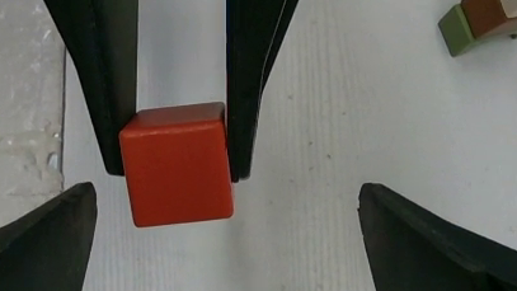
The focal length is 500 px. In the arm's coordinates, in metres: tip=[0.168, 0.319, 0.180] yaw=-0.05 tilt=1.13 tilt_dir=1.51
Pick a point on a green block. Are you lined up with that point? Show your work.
Green block: at (454, 26)
Where the gripper would land if lowered straight down: (232, 182)
Gap right in the picture: about 0.159 m
Gap up in the picture: about 0.137 m
Picture right, in the arm's axes = (cos(yaw), sin(yaw)) = (cos(-0.05), sin(-0.05)) = (0.999, -0.050)
Picture up, in the arm's axes = (-sin(yaw), cos(yaw)) = (0.050, 0.999)
Move = gap right * picture right + gap up * picture up = 0.159 * (0.999, -0.050) + 0.137 * (0.050, 0.999) = (0.166, 0.129) m
New position = tip + move = (0.168, 0.319) + (0.166, 0.129) = (0.334, 0.448) m
Distance to move = sqrt(0.166^2 + 0.129^2) = 0.210 m
Lined up (within 0.02 m)? 0.210 >= 0.02, so no
